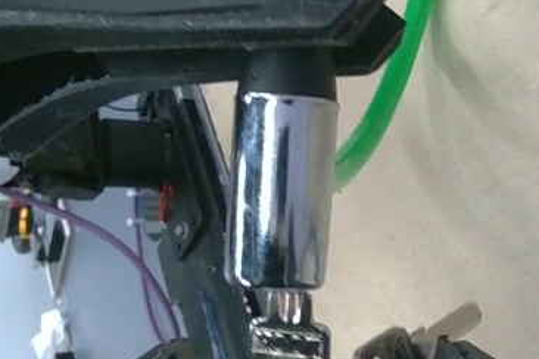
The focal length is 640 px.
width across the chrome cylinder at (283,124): 0.02 m
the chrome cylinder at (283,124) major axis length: 0.04 m
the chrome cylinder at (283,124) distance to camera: 0.12 m
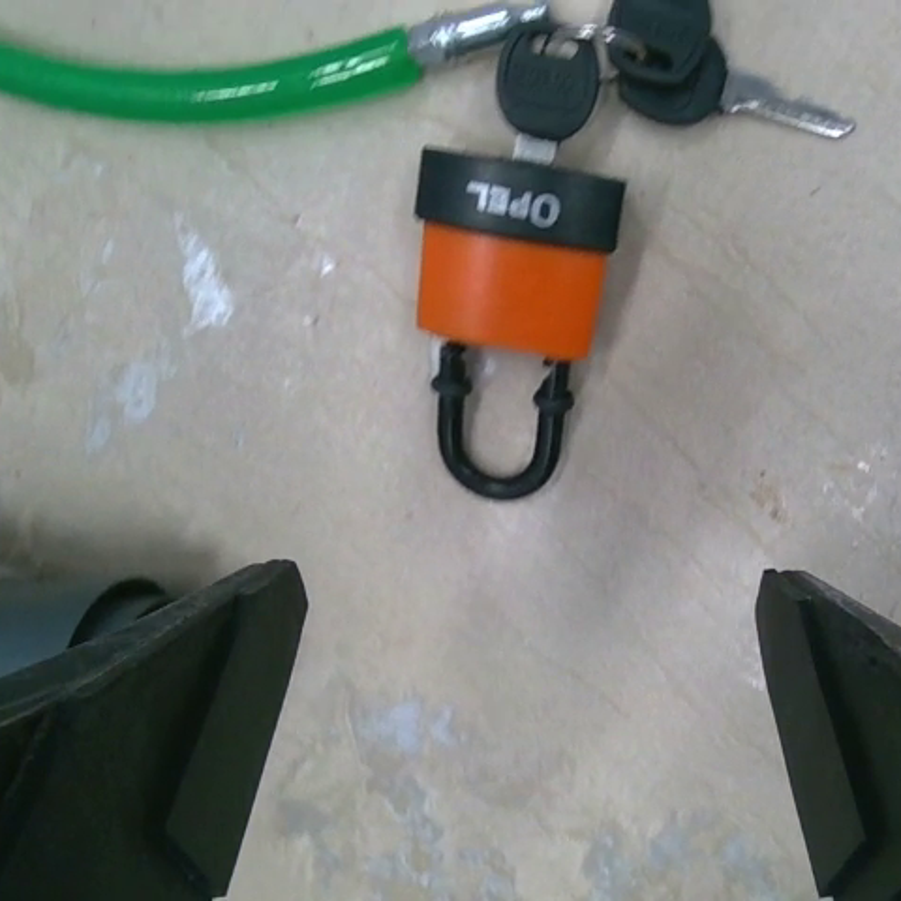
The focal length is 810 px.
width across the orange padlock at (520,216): 0.04 m
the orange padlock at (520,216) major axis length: 0.08 m
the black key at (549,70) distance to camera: 0.17 m
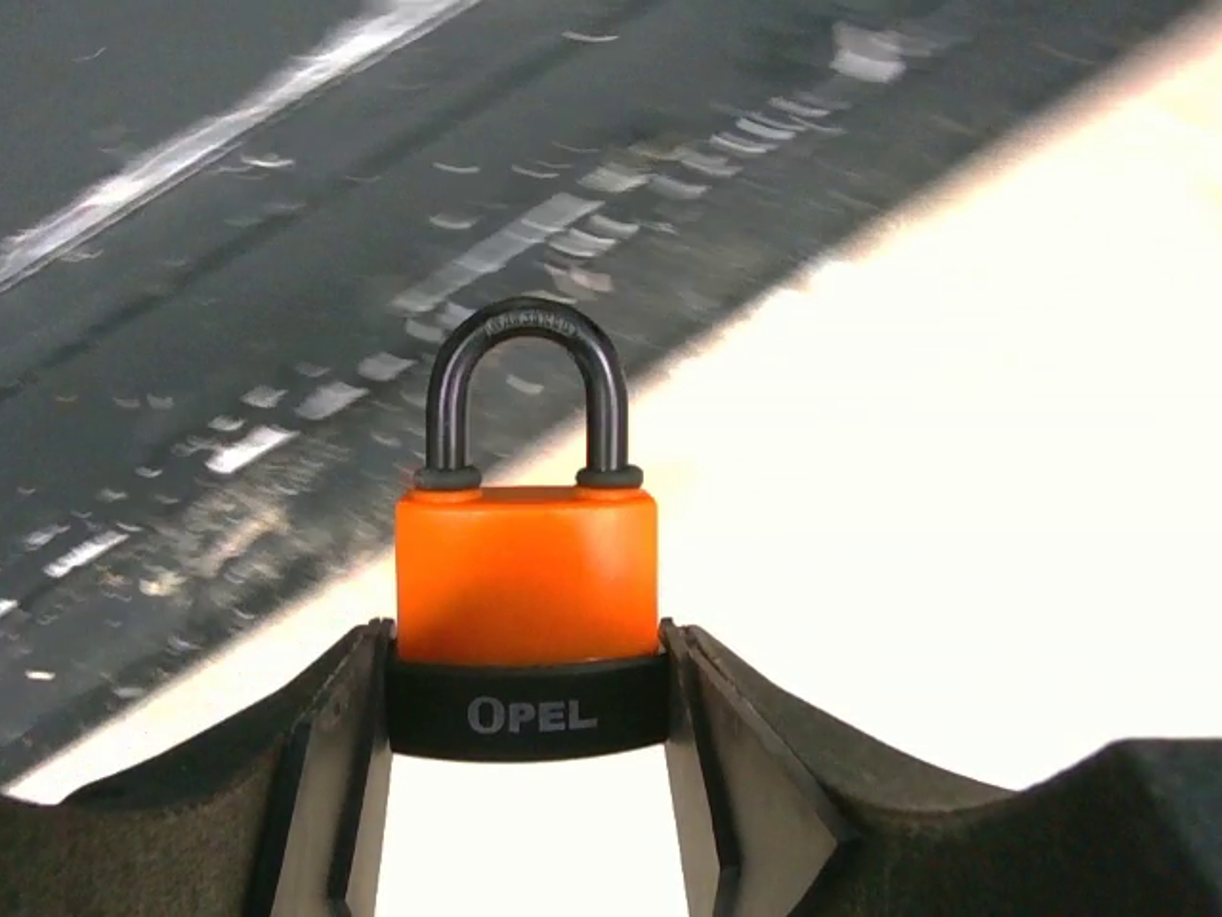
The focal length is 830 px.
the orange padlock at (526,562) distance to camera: 0.13 m
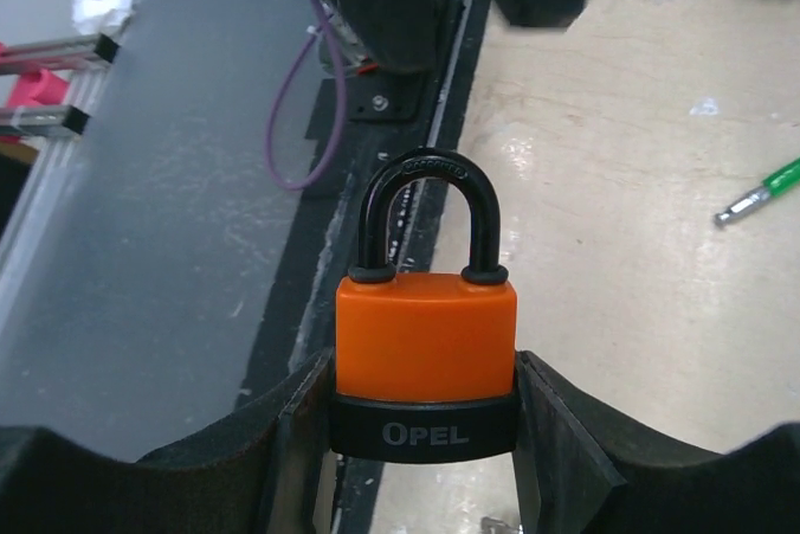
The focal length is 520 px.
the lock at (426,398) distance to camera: 0.12 m
